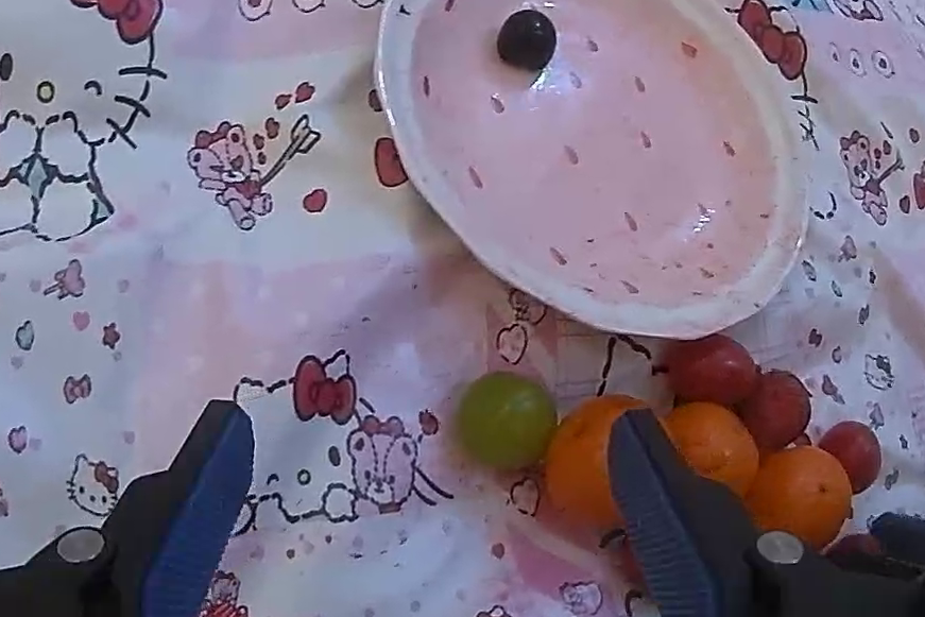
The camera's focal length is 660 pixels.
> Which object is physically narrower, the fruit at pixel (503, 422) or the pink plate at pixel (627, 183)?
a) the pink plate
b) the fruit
b
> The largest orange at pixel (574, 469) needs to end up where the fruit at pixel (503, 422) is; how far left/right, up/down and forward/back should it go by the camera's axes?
Left by 1.9 cm, then up by 1.1 cm, then forward by 1.5 cm
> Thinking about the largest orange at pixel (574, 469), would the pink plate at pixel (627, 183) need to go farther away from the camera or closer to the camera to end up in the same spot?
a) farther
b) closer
b
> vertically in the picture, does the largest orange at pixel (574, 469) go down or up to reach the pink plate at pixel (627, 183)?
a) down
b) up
b
